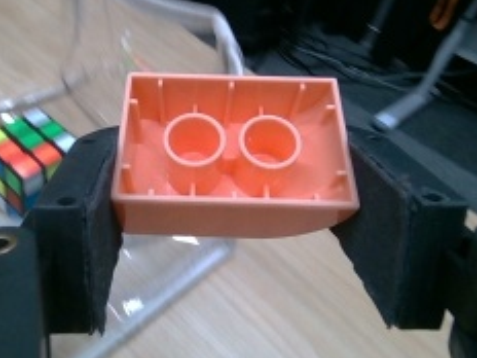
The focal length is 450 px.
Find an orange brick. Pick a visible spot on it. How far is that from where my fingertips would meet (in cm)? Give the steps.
Where the fingertips would meet: at (224, 154), depth ≈ 11.2 cm
Orange brick: at (231, 153), depth ≈ 8.6 cm
Ahead = object depth − fingertip depth = 8.6 − 11.2 = -2.6 cm
Right of the fingertips ≈ -0.1 cm
Down from the fingertips ≈ -0.2 cm
Distance = √(ahead² + right² + down²) = √((-2.6)² + (-0.1)² + (-0.2)²) = 2.6 cm
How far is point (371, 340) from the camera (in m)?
0.315
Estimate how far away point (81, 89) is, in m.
0.471
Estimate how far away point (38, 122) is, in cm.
33.8
